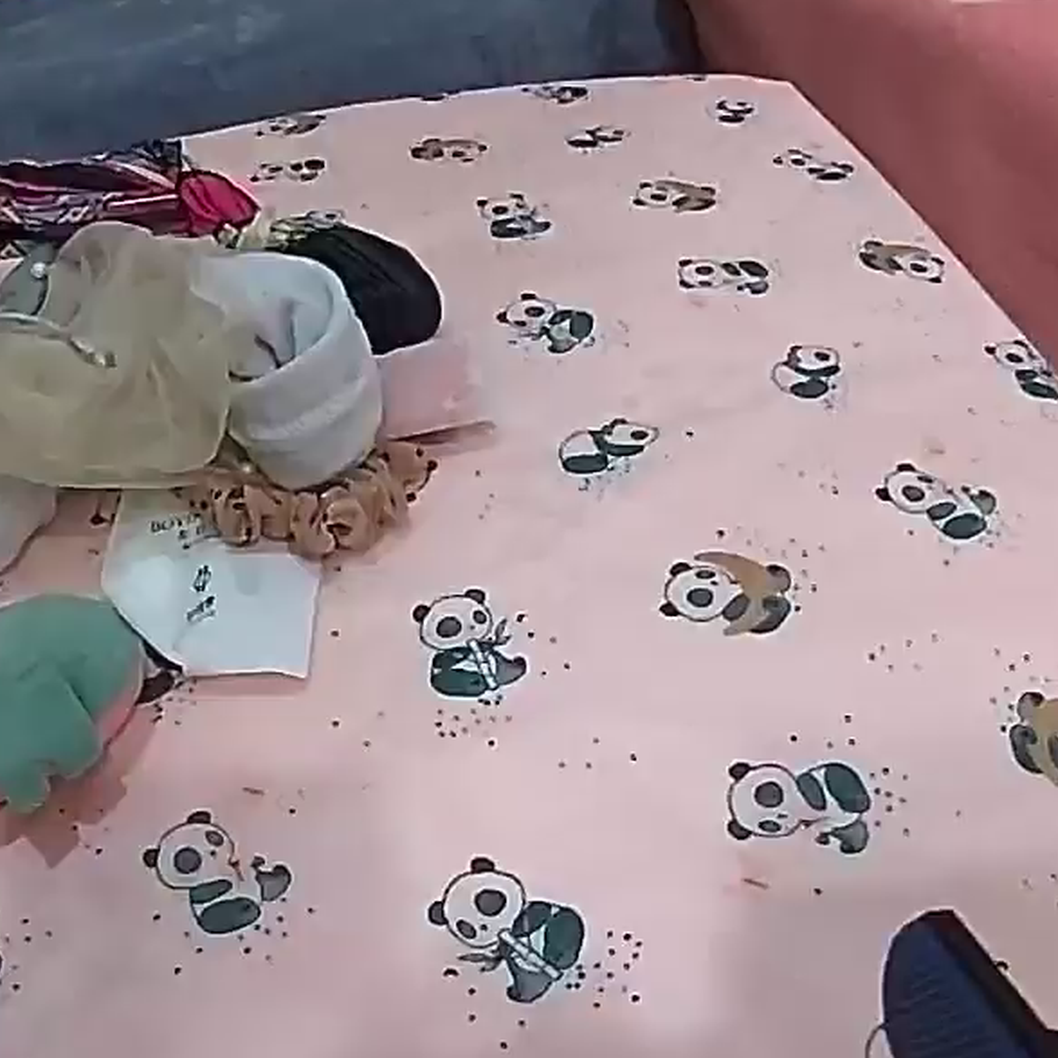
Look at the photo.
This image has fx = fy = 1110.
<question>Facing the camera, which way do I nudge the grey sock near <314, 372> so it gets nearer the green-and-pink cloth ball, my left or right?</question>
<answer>right</answer>
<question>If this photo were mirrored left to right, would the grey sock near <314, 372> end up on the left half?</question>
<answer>no</answer>
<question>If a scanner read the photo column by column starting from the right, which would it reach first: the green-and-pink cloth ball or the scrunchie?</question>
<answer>the scrunchie</answer>
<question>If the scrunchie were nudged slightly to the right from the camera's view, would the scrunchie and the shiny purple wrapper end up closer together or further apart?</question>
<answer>further apart</answer>
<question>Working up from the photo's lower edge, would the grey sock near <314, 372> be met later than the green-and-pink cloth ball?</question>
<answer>yes</answer>
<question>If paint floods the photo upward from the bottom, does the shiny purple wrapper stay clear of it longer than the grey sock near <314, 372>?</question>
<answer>yes</answer>
